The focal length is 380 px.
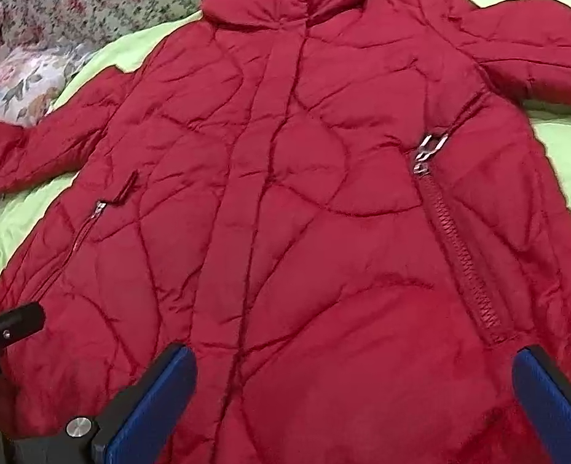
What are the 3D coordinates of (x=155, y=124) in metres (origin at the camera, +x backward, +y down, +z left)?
(-0.390, -0.117, 0.146)

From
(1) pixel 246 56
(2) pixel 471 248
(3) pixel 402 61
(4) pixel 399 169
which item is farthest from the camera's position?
(1) pixel 246 56

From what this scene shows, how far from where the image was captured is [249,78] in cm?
39.7

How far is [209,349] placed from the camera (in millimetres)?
238

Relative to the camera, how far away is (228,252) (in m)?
0.273

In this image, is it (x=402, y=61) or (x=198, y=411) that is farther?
(x=402, y=61)

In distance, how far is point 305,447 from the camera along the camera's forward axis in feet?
0.496

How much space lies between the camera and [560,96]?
0.240m

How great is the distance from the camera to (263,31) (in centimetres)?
44.4

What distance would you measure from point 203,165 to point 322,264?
158mm

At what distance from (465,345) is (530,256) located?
5.8 centimetres

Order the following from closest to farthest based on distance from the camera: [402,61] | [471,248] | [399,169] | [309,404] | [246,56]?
[309,404]
[471,248]
[399,169]
[402,61]
[246,56]

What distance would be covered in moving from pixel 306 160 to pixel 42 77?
2.044ft

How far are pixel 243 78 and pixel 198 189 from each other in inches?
6.31

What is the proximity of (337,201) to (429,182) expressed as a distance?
6.6 centimetres

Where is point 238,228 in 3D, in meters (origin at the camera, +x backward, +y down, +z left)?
(-0.281, -0.002, 0.035)

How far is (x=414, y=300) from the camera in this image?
184 millimetres

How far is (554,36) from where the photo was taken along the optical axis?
0.259 m

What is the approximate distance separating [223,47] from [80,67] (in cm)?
39.1

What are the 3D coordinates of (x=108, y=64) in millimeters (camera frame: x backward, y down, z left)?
(-579, -294, 329)

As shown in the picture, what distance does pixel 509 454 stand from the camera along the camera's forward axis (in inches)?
4.27

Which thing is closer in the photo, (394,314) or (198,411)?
(394,314)

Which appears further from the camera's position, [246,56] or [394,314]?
[246,56]
